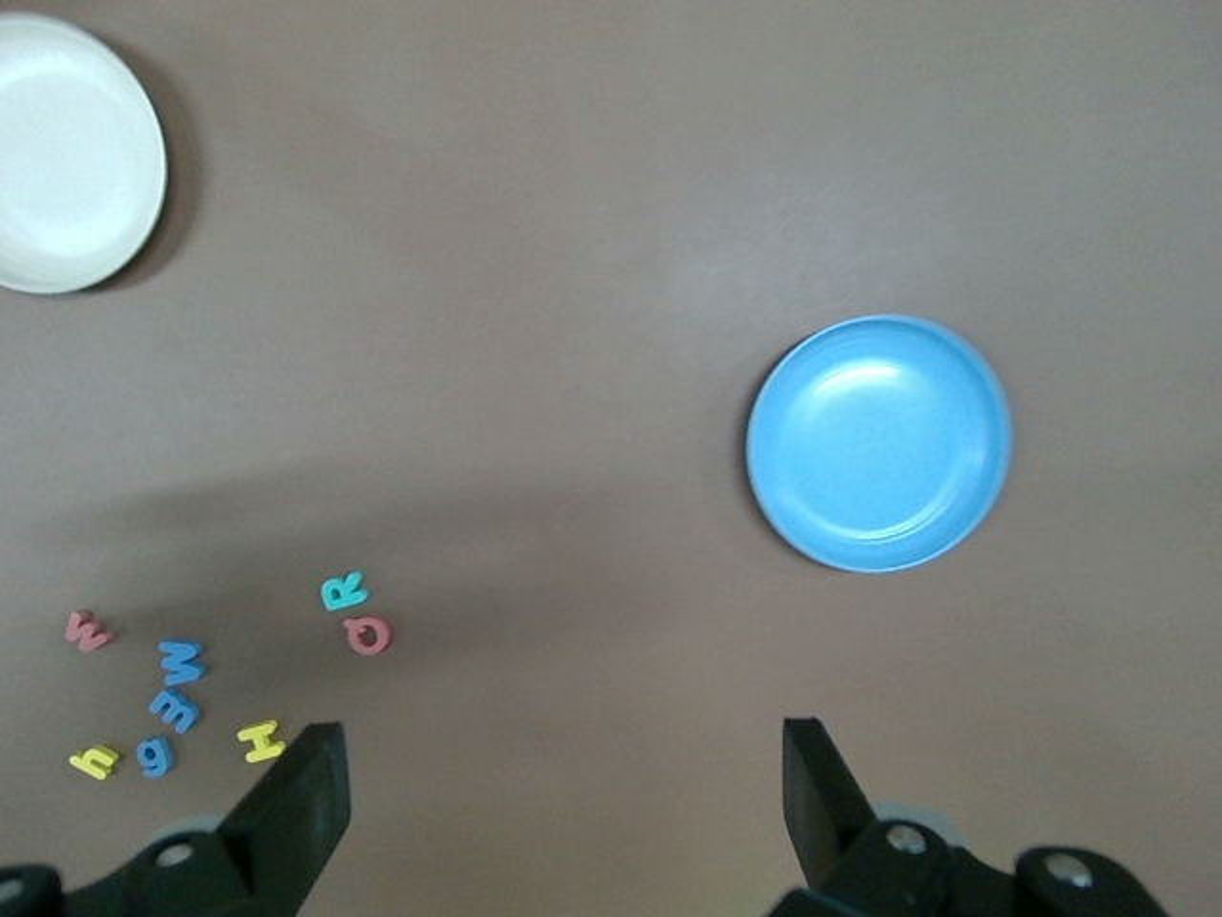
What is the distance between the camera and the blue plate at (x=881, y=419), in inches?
22.6 in or so.
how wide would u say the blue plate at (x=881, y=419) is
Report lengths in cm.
It measures about 20.1 cm.
